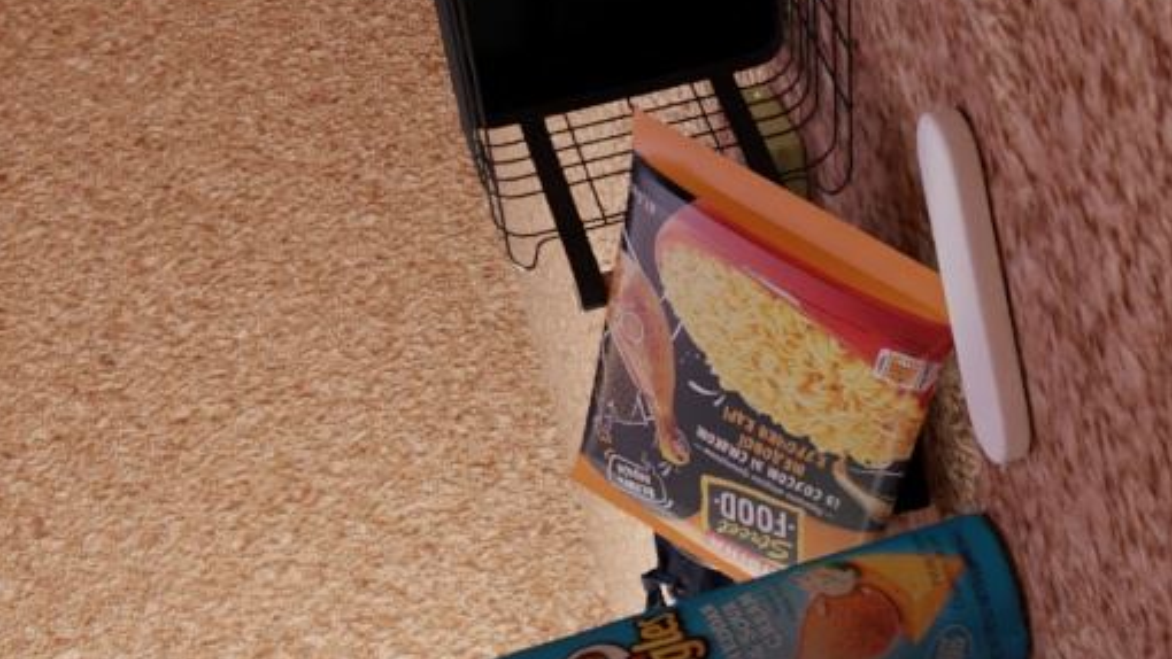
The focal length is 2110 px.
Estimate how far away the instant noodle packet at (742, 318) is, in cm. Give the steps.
Opposite edges: (805, 199), (676, 544)
Actual size across the line of sight ≈ 16.0 cm
Size in pixels = √((805 − 676)² + (544 − 199)²) = 368 px
Depth = focal length × actual size ÷ size in pixels = 2110 × 16.0 ÷ 368 = 91.7 cm
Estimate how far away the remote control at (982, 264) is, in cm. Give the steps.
Opposite edges: (939, 107), (1009, 463)
Actual size across the line of sight ≈ 13.7 cm
Size in pixels = √((1009 − 939)² + (463 − 107)²) = 363 px
Depth = focal length × actual size ÷ size in pixels = 2110 × 13.7 ÷ 363 = 79.6 cm
